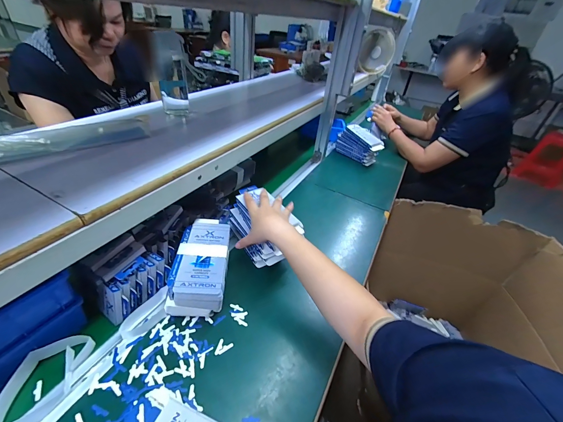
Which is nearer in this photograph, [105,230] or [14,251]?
[14,251]

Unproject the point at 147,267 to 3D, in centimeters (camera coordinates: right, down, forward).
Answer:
(-23.4, 9.9, 45.6)

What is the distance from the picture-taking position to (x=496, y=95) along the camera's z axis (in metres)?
0.954

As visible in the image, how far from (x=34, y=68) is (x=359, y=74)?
1.276 m

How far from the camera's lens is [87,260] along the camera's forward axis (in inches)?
15.44

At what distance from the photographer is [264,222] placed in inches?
18.95

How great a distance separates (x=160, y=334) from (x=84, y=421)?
0.428 ft

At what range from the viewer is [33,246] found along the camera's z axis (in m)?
0.277

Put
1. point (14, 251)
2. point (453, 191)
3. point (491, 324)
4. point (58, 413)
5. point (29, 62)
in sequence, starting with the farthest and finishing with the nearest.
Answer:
point (453, 191) → point (491, 324) → point (29, 62) → point (58, 413) → point (14, 251)

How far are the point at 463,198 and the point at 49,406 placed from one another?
1407 mm

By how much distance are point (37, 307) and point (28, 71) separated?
2.216 ft

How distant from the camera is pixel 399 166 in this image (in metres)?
1.125

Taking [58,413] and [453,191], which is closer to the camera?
[58,413]

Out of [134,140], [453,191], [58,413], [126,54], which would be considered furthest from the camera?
[453,191]

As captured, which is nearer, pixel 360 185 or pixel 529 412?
pixel 529 412

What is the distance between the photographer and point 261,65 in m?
1.128

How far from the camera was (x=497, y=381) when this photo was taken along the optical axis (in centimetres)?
18.1

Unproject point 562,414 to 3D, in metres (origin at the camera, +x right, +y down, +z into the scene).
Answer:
(0.158, 0.114, 0.146)

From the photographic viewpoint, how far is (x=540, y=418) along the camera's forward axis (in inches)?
5.96

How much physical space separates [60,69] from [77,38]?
4.22 inches

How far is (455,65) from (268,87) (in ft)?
2.454

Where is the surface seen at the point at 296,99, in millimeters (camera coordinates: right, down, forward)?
(62, -458, 1074)

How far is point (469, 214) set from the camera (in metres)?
0.943
